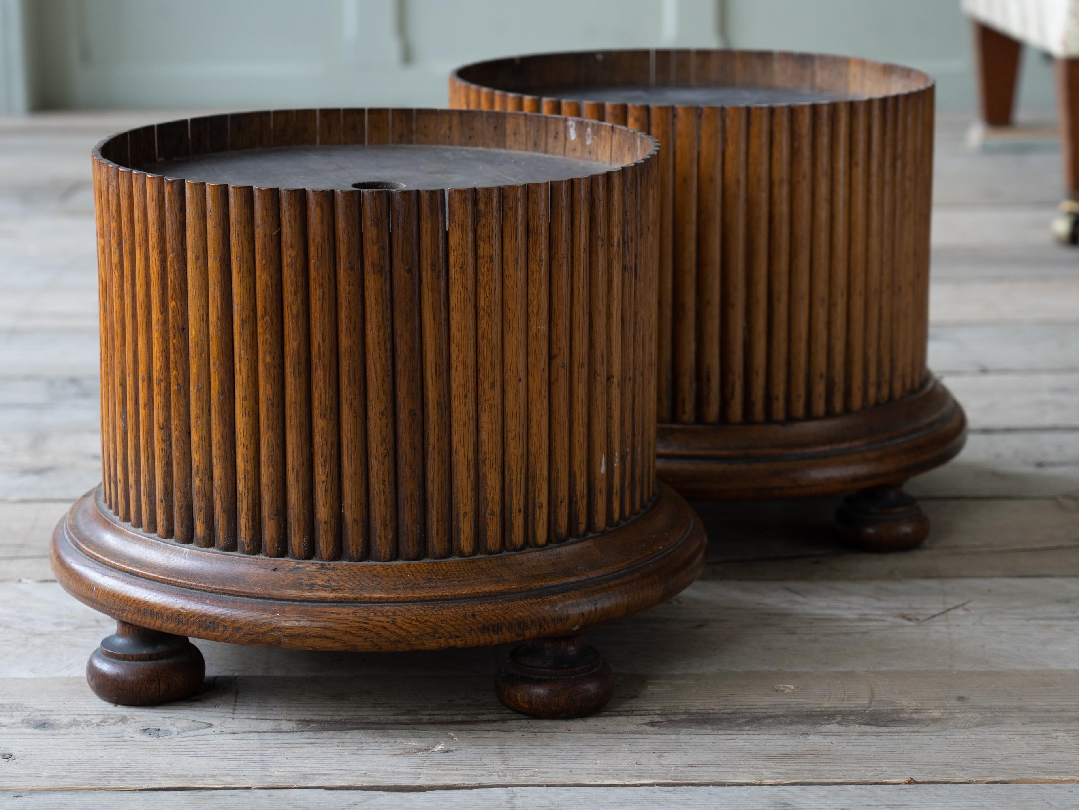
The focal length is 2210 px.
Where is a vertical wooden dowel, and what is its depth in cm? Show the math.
Pixel: (323, 376)
Opposite edges: (319, 191), (329, 557)
Size in pixels = sqrt((329 - 319)^2 + (557 - 191)^2) = 366 px
Real size: about 27.2 cm
Depth = focal length * real size / size in pixels = 2210 * 27.2 / 366 = 164.2 cm
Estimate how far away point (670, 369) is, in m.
1.994
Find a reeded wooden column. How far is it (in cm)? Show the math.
Pixel: (378, 384)
Opposite edges: (103, 384), (653, 384)
Size in pixels = 653 - 103 = 550 px
Real size: about 41.7 cm
Depth = focal length * real size / size in pixels = 2210 * 41.7 / 550 = 167.6 cm
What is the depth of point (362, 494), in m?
1.667
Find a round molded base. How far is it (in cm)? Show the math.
Pixel: (376, 587)
Opposite edges: (68, 587), (699, 571)
Size in pixels = sqrt((699 - 68)^2 + (587 - 571)^2) = 631 px
Real size: about 47.9 cm
Depth = focal length * real size / size in pixels = 2210 * 47.9 / 631 = 167.8 cm
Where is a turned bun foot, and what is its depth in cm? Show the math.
Pixel: (555, 678)
Opposite edges: (495, 681), (613, 678)
Size in pixels = sqrt((613 - 495)^2 + (681 - 678)^2) = 118 px
Real size: about 9.1 cm
Depth = focal length * real size / size in pixels = 2210 * 9.1 / 118 = 170.4 cm
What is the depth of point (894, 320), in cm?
206.2
